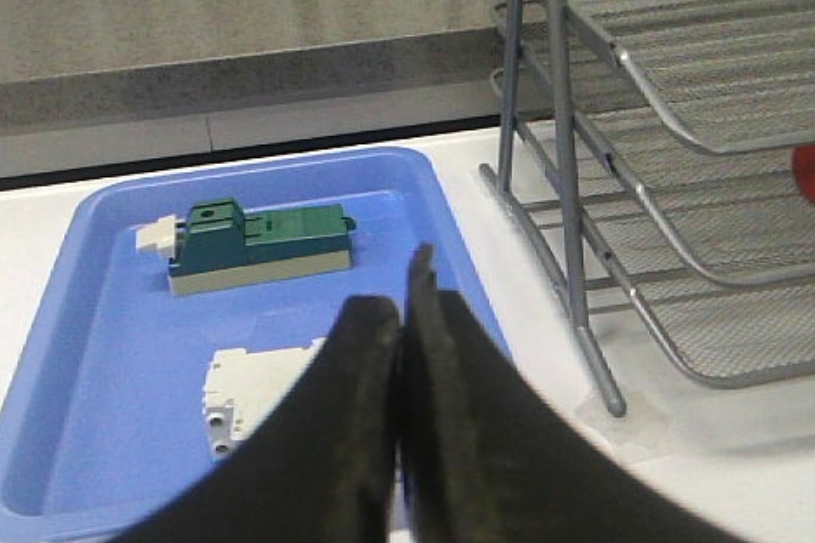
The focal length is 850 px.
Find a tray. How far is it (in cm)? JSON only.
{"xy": [100, 434], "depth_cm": 45.6}
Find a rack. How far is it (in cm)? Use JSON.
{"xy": [699, 37], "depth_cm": 49.7}
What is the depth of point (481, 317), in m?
0.476
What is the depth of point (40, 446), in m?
0.435
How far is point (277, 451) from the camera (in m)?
0.080
